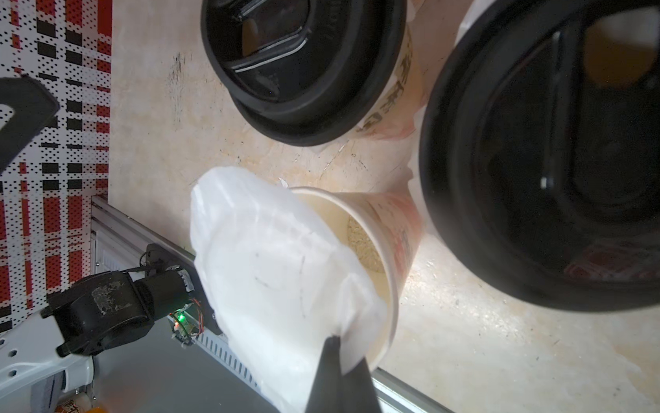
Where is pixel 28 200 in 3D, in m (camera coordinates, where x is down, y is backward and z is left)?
(-0.010, -0.494, 0.538)

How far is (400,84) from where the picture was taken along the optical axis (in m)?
0.130

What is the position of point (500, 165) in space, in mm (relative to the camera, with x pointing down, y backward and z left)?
(-10, -68, -45)

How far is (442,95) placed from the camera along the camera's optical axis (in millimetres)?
79

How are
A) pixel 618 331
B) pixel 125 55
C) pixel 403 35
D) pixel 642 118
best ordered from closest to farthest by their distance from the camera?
pixel 642 118, pixel 403 35, pixel 618 331, pixel 125 55

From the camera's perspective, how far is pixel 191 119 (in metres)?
0.409

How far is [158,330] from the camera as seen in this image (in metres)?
0.508

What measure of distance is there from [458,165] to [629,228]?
4.1 cm

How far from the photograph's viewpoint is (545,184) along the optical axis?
2.60 inches

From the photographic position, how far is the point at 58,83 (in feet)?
1.582

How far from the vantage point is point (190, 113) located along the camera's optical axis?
40.8cm

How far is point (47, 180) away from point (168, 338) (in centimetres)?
35.1

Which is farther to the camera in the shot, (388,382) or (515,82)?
(388,382)

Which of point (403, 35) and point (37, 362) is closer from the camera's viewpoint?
point (403, 35)

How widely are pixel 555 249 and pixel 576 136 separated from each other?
2.7cm

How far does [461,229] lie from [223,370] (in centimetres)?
47.4

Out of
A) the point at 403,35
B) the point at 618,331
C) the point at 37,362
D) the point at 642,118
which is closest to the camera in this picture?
the point at 642,118

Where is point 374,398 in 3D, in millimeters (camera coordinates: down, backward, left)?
(45, -66, -11)

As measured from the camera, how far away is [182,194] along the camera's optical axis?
43.8 cm

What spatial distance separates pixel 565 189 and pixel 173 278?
472 millimetres

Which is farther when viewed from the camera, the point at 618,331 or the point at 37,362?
the point at 37,362

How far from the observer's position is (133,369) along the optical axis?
572 mm

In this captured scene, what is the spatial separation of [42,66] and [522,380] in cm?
78.9
